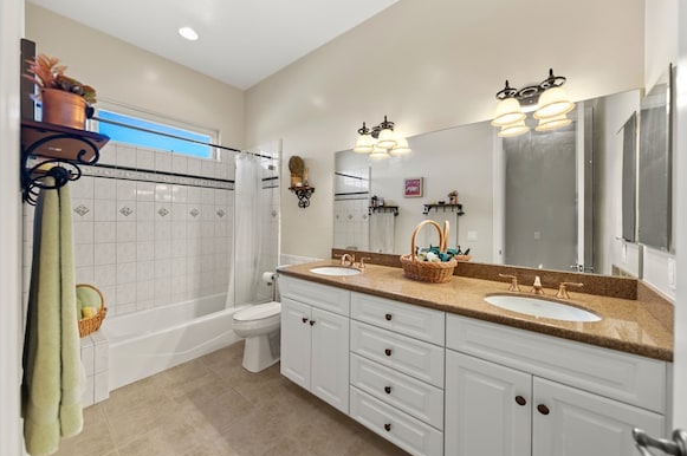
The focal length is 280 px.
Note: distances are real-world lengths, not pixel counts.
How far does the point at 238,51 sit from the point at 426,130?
2020 mm

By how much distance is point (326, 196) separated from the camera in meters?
2.62

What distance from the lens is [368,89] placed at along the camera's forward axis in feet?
7.49

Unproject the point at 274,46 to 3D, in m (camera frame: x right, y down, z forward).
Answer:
(-0.65, -1.71, 2.60)

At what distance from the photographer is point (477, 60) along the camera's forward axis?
1732 millimetres

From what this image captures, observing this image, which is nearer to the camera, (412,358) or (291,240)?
(412,358)

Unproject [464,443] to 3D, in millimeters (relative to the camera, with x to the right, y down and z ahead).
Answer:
(507, 905, 1189)

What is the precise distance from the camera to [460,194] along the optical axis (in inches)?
70.7

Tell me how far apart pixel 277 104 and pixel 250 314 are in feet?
7.16

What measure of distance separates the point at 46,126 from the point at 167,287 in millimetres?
2654

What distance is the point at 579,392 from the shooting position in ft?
3.10

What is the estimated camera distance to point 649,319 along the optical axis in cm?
104

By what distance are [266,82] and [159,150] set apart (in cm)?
136

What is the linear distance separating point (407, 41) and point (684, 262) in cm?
214

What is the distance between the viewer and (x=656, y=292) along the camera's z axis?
107 centimetres

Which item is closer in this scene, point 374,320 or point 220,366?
point 374,320

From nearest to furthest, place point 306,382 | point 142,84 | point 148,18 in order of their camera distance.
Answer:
point 306,382, point 148,18, point 142,84

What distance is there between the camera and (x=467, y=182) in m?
1.77

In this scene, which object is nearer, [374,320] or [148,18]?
[374,320]

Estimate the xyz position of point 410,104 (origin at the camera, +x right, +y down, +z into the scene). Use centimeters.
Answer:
(50, -92, 205)

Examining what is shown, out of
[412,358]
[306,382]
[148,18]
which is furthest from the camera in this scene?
[148,18]

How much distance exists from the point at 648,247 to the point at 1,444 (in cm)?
188

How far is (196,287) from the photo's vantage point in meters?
3.09
